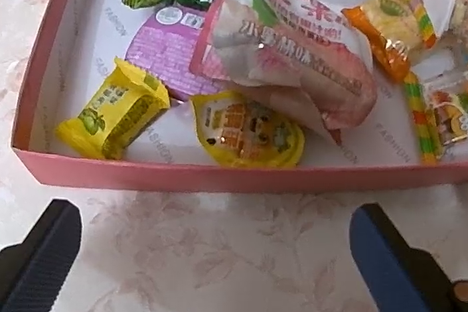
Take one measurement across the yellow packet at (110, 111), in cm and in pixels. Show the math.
Physical size ≈ 2.5 cm
Edges: (92, 95), (139, 135)
Apparent size = sqrt((139 - 92)^2 + (135 - 95)^2) = 62 px
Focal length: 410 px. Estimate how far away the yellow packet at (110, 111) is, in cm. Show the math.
Distance from the camera = focal length * physical size / apparent size = 410 * 2.5 / 62 = 16.5 cm
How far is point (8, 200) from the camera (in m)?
0.154
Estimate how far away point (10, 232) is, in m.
0.146
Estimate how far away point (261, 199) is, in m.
0.159
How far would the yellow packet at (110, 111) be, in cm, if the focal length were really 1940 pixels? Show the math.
Distance from the camera = focal length * physical size / apparent size = 1940 * 2.5 / 62 = 78.2 cm
